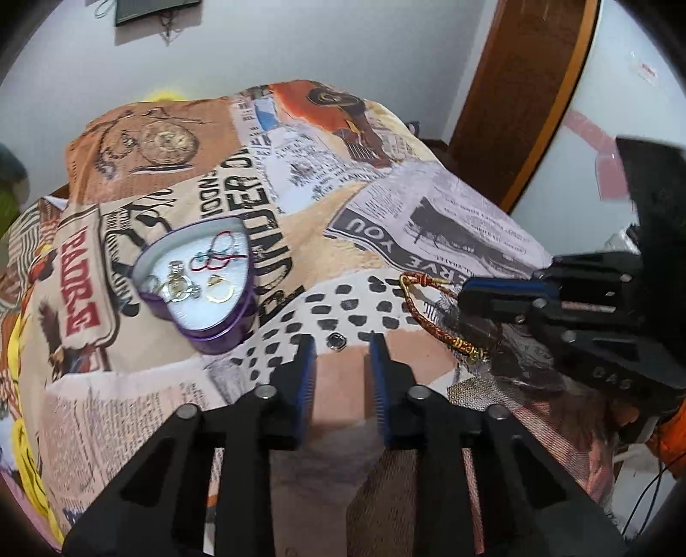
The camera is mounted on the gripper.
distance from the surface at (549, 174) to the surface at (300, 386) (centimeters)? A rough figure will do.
Approximately 130 centimeters.
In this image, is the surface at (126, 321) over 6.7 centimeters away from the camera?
Yep.
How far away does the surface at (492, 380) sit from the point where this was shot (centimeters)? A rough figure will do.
Approximately 13 centimeters.
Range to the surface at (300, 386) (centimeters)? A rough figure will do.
Approximately 8 centimeters.
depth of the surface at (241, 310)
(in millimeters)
Approximately 155 millimeters.
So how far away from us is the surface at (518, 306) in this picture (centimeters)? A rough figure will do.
Approximately 11 centimeters.
